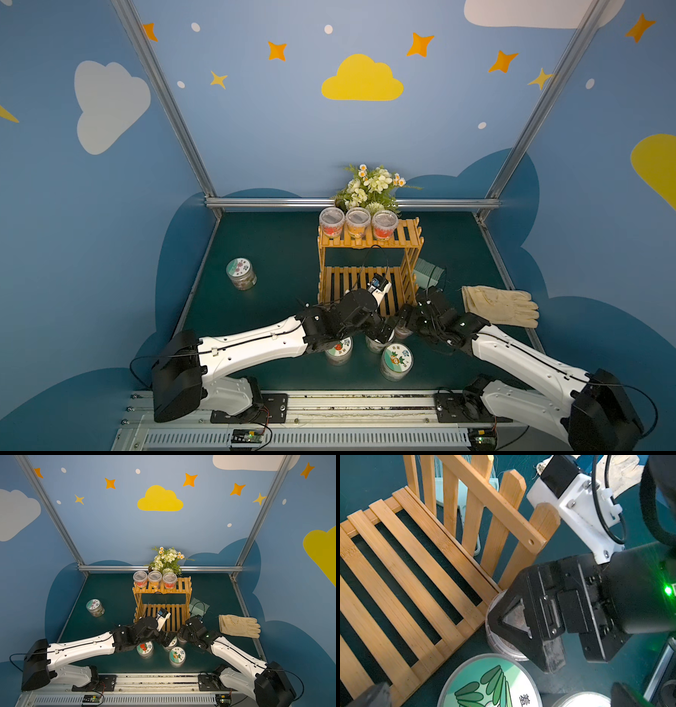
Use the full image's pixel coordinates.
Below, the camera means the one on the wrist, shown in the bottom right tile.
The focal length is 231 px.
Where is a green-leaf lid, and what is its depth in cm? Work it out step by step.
Position in the image: (487, 701)
Edge pixels: (438, 699), (541, 699)
Size in the image = 541 − 438 = 103 px
Actual size ≈ 8.0 cm
Depth = focal length × actual size / size in the image = 231 × 8.0 / 103 = 17.9 cm
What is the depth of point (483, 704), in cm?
17.6
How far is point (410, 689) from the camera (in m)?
0.223
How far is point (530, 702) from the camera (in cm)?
18.3
